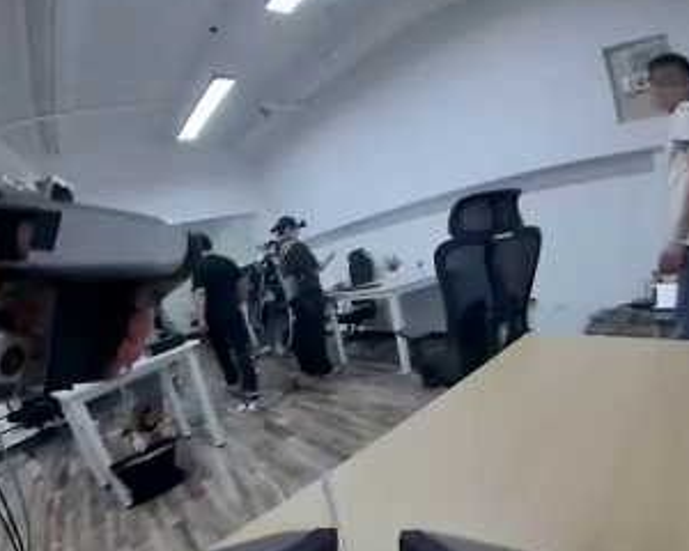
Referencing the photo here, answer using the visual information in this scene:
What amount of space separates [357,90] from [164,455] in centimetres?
381.1

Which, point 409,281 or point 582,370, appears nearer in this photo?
point 582,370

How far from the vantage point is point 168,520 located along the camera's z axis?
1.400m

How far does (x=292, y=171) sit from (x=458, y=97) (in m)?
2.571

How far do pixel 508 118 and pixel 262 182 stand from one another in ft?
12.670

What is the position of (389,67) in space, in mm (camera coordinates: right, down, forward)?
(413, -2084, 3367)

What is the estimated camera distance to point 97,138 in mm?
4223

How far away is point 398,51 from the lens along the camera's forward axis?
3.242 metres

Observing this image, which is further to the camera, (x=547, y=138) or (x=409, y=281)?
(x=409, y=281)

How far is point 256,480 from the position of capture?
5.439 ft

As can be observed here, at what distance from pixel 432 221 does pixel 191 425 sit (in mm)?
2910

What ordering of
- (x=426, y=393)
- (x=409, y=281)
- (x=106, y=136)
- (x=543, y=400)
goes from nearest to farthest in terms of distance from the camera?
1. (x=543, y=400)
2. (x=426, y=393)
3. (x=409, y=281)
4. (x=106, y=136)

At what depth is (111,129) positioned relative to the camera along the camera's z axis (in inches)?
164.37

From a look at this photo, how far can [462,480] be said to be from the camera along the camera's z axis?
32.8 centimetres

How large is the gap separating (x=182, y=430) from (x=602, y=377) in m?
2.766

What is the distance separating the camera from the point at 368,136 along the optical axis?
3752mm

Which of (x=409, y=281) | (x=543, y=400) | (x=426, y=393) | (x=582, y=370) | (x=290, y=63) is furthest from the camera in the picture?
(x=290, y=63)

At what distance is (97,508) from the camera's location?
156.3cm

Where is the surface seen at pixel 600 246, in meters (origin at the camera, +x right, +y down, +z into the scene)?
(1.900, -0.307, 2.288)

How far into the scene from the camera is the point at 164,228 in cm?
15.6

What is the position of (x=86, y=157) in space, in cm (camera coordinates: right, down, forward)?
(-338.5, -172.9, 415.6)

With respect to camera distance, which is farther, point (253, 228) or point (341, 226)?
point (253, 228)

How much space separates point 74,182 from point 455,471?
5.460 metres
